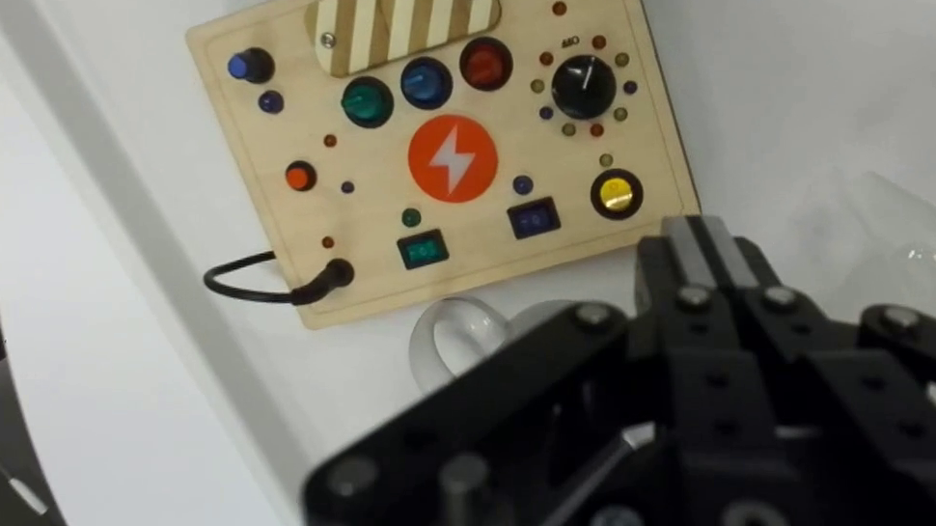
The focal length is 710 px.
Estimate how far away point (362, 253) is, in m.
0.330
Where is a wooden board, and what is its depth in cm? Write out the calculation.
Pixel: (355, 153)
Edge pixels: (250, 191), (654, 50)
Span in pixels = sqrt((654 - 250)^2 + (191 - 50)^2) = 428 px
True span ≈ 19.4 cm
Distance = focal length * true span / span in pixels = 710 * 19.4 / 428 = 32.2 cm
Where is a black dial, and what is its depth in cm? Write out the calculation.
Pixel: (583, 81)
Edge pixels: (551, 87), (616, 87)
Span in pixels = 616 - 551 = 65 px
True span ≈ 2.7 cm
Distance = focal length * true span / span in pixels = 710 * 2.7 / 65 = 29.5 cm
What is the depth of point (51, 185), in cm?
36.8
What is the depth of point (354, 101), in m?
0.298
